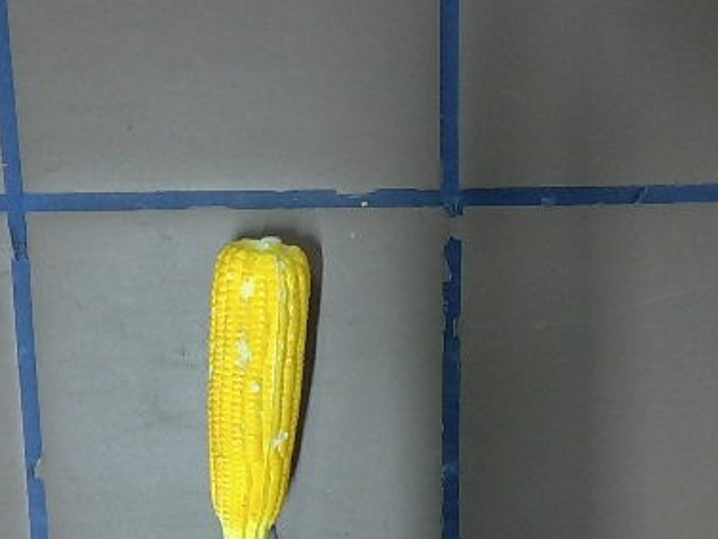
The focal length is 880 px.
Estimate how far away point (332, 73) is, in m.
0.471
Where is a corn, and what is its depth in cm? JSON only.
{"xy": [261, 277], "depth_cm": 45.7}
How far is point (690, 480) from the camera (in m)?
0.510
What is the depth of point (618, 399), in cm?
50.2
